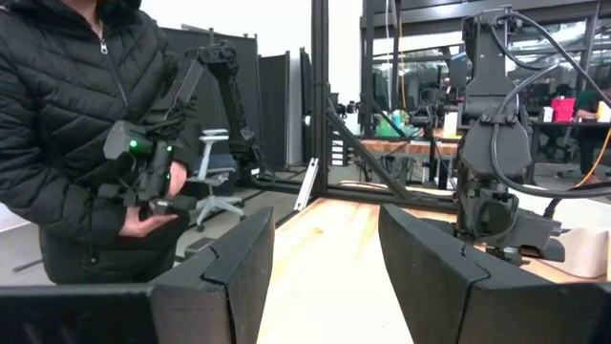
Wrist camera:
<question>Distance of the point at (480, 100) from the lens, in cm?</question>
<answer>Approx. 40.8 cm</answer>
<question>Estimate the camera's range to the point at (257, 185). [cm]</question>
<answer>Approx. 95.9 cm</answer>
<question>Camera distance of the point at (476, 110), in cm?</question>
<answer>Approx. 39.8 cm</answer>
<question>Say the depth of the point at (351, 292). [cm]</question>
<answer>Approx. 42.8 cm</answer>
<question>What's the distance to the point at (270, 223) from the camera position, in cm?</question>
<answer>Approx. 9.5 cm</answer>
<question>which is deeper the point at (565, 167) or the point at (74, 119)</question>
<answer>The point at (565, 167)</answer>
